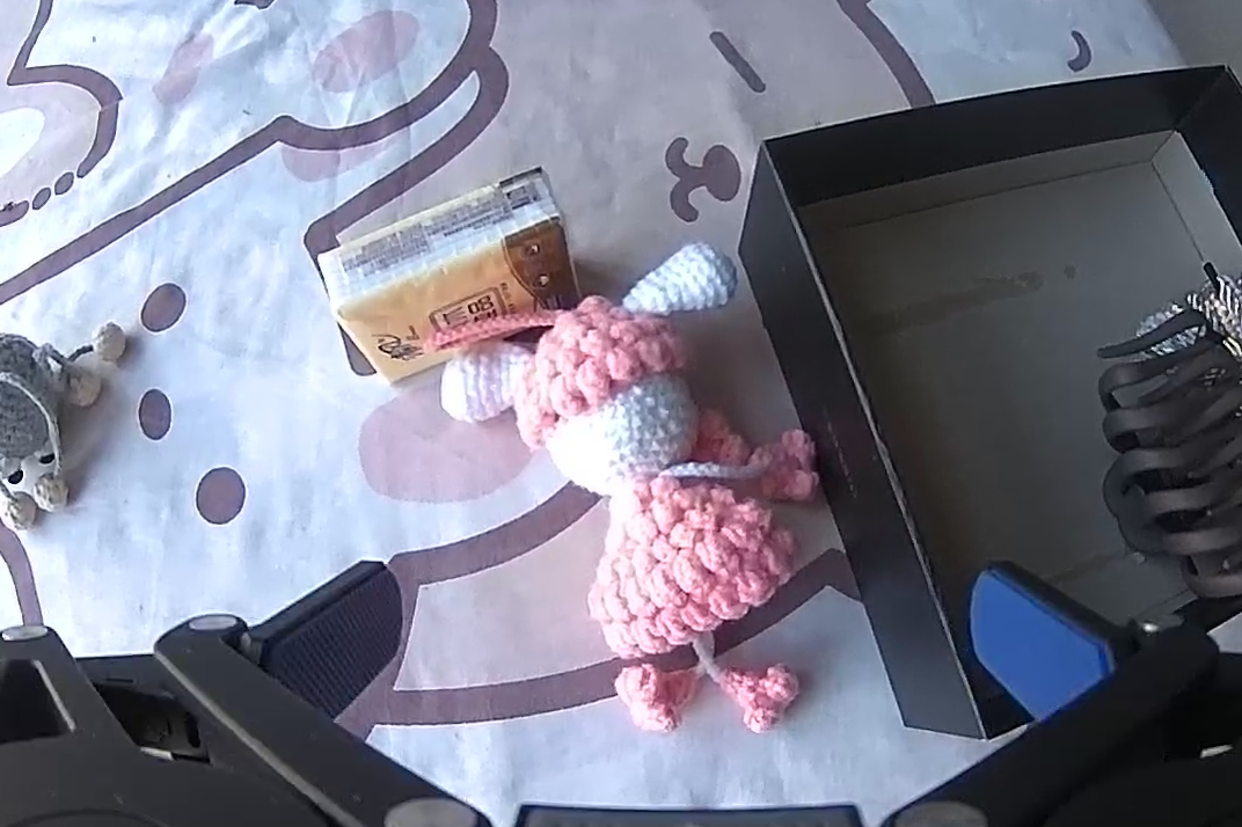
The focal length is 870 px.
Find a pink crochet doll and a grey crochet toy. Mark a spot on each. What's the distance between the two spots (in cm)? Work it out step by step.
Pink crochet doll: at (691, 550), depth ≈ 22.6 cm
Grey crochet toy: at (2, 400), depth ≈ 23.9 cm
Gap across the image ≈ 24.9 cm
Depth gap = 23.9 − 22.6 = 1.3 cm
Straight-line distance = √(gap across the image² + depth gap²) = √(24.9² + 1.3²) = 24.9 cm
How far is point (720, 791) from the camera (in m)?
0.25
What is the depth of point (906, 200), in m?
0.31
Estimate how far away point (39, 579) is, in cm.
25.7
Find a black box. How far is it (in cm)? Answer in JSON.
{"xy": [942, 263], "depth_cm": 30.8}
